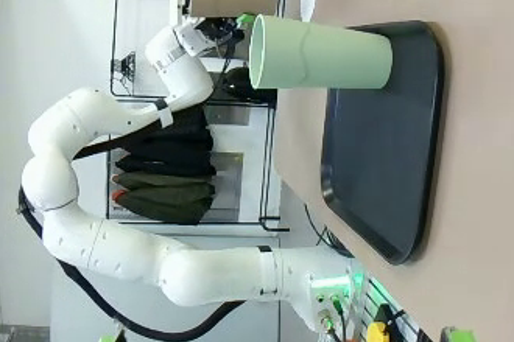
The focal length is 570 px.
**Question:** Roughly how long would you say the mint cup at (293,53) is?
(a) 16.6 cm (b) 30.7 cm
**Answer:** a

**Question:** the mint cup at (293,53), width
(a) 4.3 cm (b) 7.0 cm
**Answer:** b

